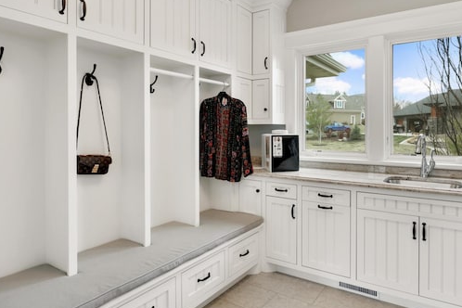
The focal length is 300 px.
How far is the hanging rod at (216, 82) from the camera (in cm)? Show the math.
Edge pixels: (199, 79), (229, 84)
True size ≈ 28.4 cm
Size in pixels = √((229 − 199)² + (84 − 79)²) = 30 px
Distance from the camera = focal length × true size ÷ size in pixels = 300 × 28.4 ÷ 30 = 284.0 cm
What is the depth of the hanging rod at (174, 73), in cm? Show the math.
Edge pixels: (150, 70), (193, 77)
True size ≈ 34.3 cm
Size in pixels = √((193 − 150)² + (77 − 70)²) = 44 px
Distance from the camera = focal length × true size ÷ size in pixels = 300 × 34.3 ÷ 44 = 233.9 cm
